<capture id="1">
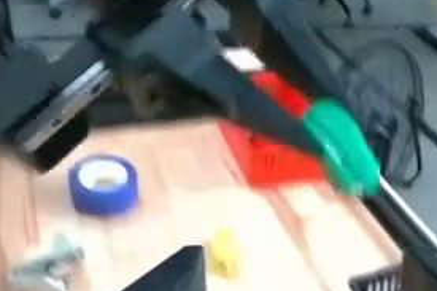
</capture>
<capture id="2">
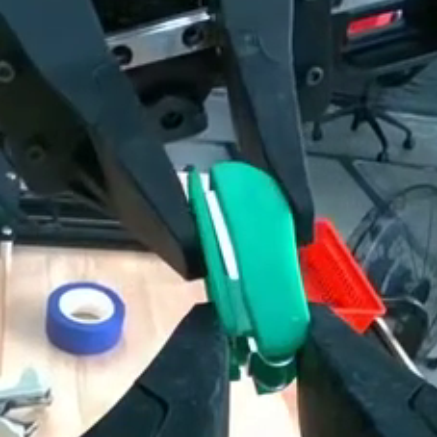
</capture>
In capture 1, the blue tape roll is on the left.
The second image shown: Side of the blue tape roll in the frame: left.
